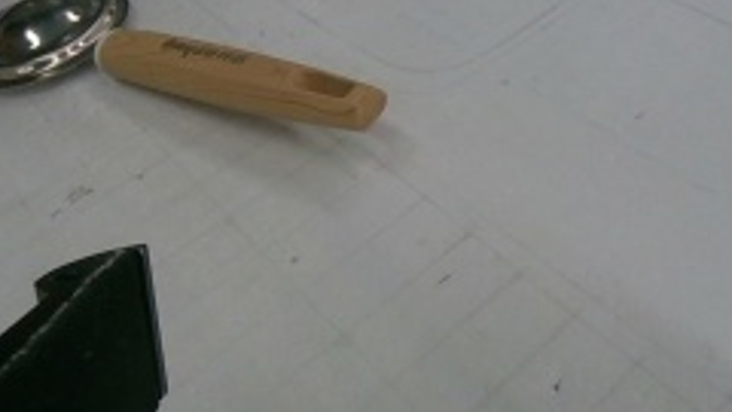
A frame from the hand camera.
the wooden handle width (real) - 0.7 inches
